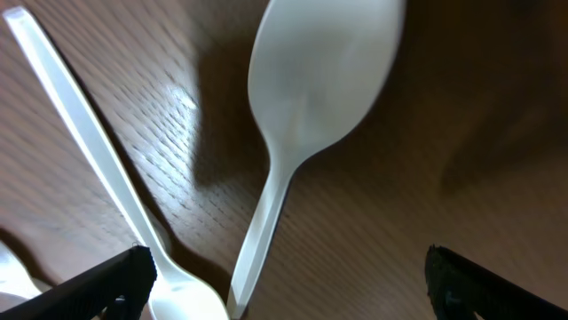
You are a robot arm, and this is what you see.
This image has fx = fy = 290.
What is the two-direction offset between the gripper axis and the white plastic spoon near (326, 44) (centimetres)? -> Move 1.3 centimetres to the right and 6.5 centimetres up.
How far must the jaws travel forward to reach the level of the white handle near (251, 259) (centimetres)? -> 2.7 centimetres more.
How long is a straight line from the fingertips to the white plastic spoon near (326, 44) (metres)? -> I'd put it at 0.071 metres.
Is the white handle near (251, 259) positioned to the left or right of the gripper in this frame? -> It's left for the white handle near (251, 259).
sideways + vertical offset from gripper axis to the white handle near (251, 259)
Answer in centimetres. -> The sideways and vertical offset from the gripper's axis to the white handle near (251, 259) is 1.5 centimetres to the left and 2.5 centimetres down.
